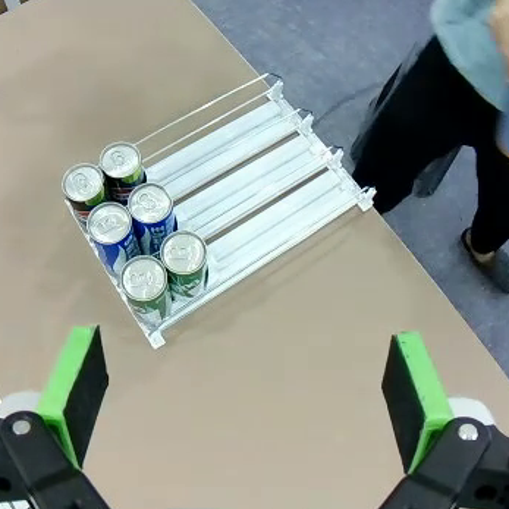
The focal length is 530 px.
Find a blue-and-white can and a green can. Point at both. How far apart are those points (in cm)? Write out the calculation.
Blue-and-white can: at (109, 222), depth ≈ 58.8 cm
Green can: at (184, 254), depth ≈ 58.0 cm
Offset in the image plane ≈ 9.3 cm
Depth offset = 58.8 − 58.0 = 0.8 cm
Total distance = √(offset in the image plane² + depth offset²) = √(9.3² + 0.8²) = 9.3 cm
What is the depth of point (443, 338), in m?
0.691
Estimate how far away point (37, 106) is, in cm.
81.4
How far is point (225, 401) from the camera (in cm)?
64.3
